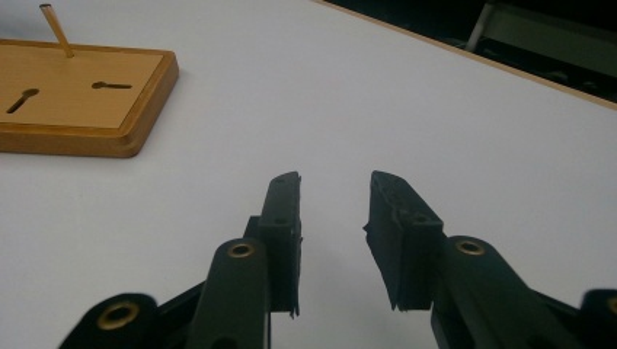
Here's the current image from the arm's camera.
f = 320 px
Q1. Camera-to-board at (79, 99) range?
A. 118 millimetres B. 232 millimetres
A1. B

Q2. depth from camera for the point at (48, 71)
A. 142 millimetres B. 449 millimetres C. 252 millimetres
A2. C

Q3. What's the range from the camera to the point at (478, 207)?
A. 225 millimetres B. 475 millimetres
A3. A

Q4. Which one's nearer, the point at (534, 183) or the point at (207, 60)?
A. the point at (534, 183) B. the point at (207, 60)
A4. A

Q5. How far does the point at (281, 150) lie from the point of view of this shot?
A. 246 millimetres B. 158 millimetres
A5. A

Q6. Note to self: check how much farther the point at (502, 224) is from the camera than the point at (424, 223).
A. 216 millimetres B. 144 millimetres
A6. B

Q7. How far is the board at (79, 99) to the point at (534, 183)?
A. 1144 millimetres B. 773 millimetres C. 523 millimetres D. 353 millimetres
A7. D

